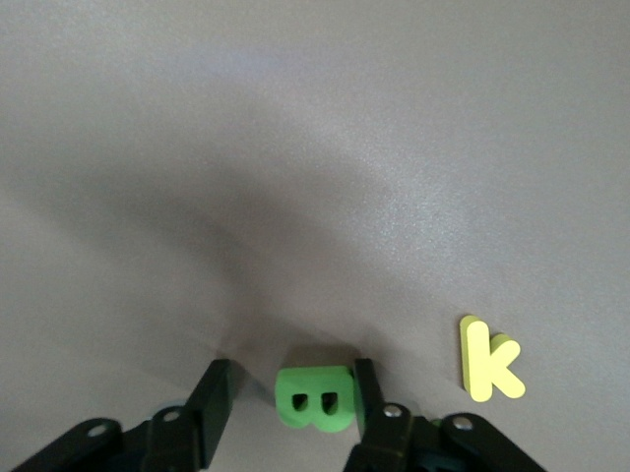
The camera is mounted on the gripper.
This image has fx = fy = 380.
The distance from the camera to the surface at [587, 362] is 15.6 centimeters.
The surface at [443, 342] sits 15.4 centimeters from the camera.
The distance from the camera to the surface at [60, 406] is 15.3 centimeters.
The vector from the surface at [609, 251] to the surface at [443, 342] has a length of 7.6 centimeters.
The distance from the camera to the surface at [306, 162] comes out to 14.4 centimeters.
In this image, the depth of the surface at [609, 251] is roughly 15.1 centimeters.
